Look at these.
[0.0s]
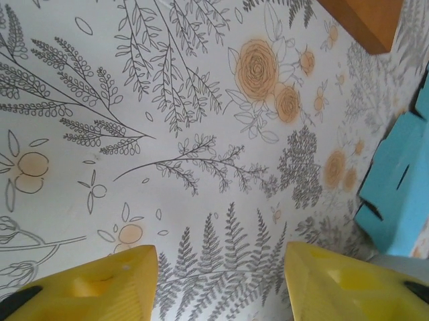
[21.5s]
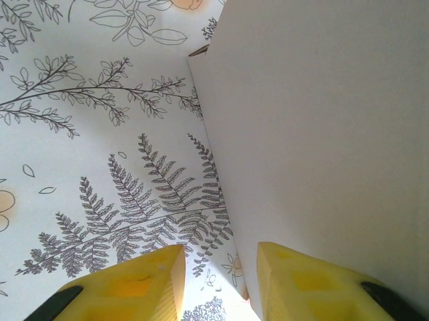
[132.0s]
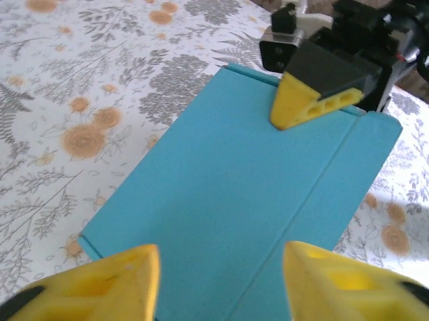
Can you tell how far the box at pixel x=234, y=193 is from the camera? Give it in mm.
179 mm.
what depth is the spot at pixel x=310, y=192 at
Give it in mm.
168 mm.
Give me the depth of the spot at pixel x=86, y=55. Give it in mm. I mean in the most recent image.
367 mm.
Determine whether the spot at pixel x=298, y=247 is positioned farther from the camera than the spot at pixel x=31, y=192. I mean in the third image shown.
No.
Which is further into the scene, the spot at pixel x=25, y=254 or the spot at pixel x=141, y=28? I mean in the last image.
The spot at pixel x=141, y=28.
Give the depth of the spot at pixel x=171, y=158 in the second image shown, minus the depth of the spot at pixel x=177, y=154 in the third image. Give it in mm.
-46 mm.
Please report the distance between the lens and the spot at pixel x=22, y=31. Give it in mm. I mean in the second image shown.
111 mm.
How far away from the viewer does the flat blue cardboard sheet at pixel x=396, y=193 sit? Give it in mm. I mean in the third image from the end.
337 mm.
